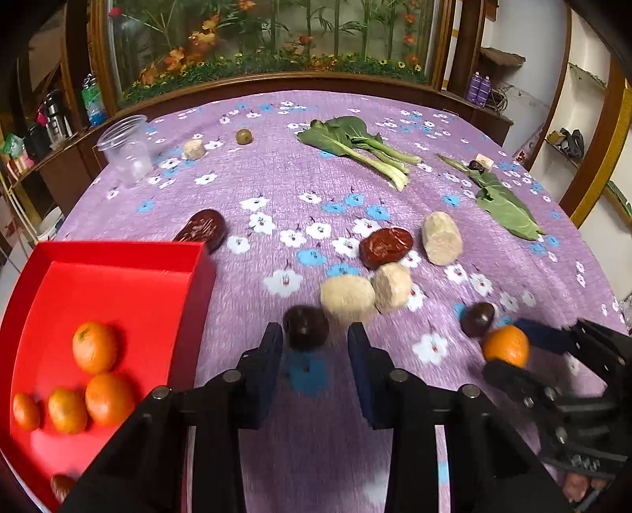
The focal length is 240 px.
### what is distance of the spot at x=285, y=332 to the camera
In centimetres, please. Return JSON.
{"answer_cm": 13.5}

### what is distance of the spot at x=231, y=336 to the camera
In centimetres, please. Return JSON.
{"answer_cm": 14.2}

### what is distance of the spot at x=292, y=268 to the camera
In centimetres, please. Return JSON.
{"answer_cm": 17.7}

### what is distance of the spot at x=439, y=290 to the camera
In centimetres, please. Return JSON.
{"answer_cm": 16.9}

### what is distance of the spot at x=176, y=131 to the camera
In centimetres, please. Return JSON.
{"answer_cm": 35.4}

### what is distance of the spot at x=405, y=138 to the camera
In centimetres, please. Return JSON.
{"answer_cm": 34.9}

